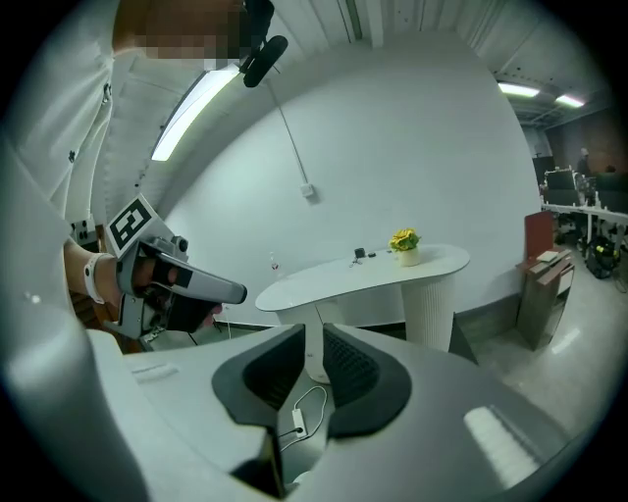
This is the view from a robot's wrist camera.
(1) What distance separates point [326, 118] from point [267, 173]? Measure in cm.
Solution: roughly 64.7 cm
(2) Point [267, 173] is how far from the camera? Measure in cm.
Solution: roughly 115.9 cm
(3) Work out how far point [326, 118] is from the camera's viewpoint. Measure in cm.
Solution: roughly 89.8 cm
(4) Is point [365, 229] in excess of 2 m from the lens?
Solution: no
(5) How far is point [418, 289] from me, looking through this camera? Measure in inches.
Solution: roughly 23.0 in
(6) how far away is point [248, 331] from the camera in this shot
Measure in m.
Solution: roughly 1.745 m
